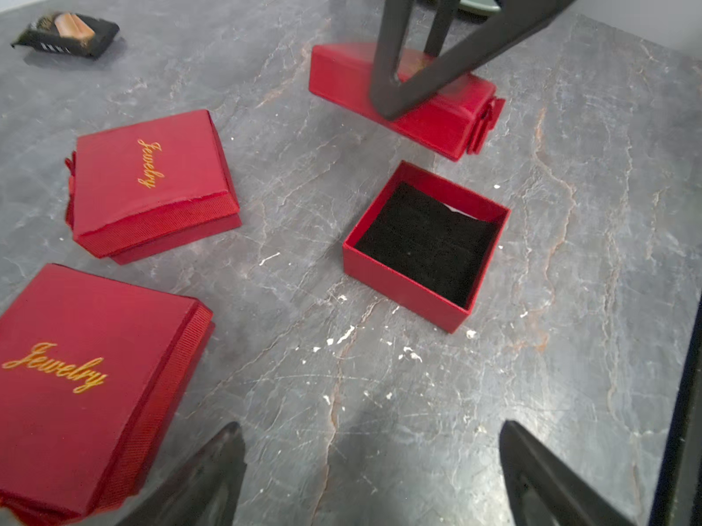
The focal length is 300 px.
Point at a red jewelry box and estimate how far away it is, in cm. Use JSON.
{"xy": [152, 194], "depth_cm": 17.7}
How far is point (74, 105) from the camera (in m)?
0.266
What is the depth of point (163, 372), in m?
0.136
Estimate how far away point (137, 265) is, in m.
0.196
